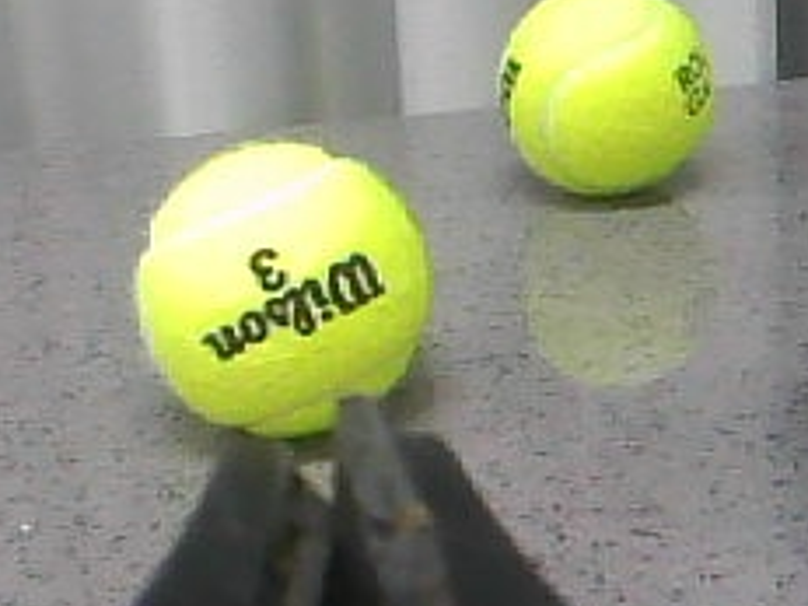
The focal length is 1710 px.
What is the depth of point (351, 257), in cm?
37.4
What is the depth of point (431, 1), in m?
0.660
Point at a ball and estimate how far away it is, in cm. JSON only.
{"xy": [288, 264], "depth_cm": 36.9}
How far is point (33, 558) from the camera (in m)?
0.356
